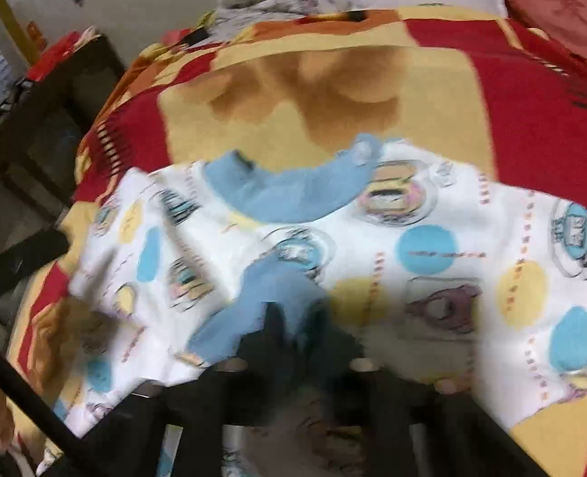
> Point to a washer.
There isn't a washer in this view.
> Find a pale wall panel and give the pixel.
I can't spot any pale wall panel.
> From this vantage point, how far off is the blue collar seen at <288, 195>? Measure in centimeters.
About 15.4 cm from the camera.
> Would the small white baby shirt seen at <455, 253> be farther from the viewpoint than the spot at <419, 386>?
yes
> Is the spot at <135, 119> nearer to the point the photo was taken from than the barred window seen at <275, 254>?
I don't see any barred window in this image.
